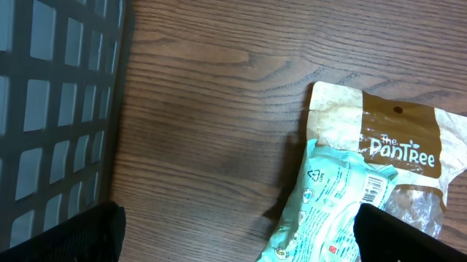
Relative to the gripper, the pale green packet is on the right.
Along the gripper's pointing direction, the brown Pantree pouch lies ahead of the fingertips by 10.4 cm.
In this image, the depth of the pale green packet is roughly 18.0 cm.
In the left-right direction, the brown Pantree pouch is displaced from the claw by 14.4 cm right.
